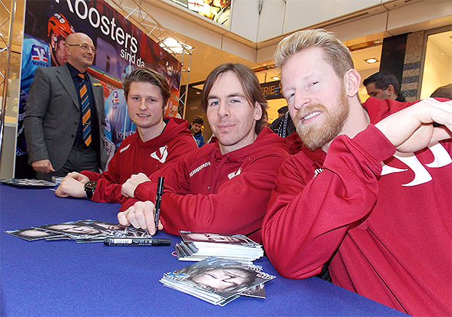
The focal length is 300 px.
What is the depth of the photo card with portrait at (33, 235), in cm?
102.2
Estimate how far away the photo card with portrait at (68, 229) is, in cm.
111.6
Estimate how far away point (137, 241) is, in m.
1.027
